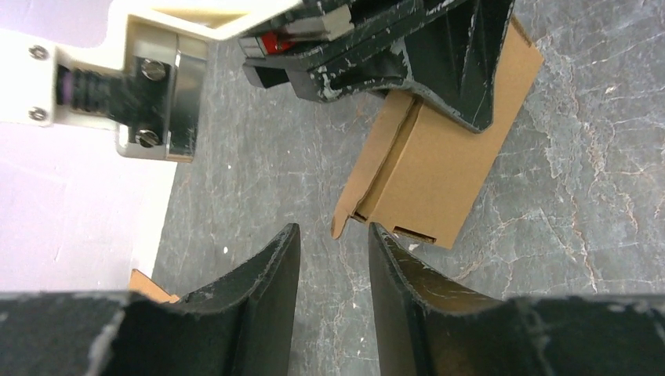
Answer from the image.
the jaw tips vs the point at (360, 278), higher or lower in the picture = higher
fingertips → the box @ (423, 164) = 6.0 cm
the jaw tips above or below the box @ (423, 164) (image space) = below
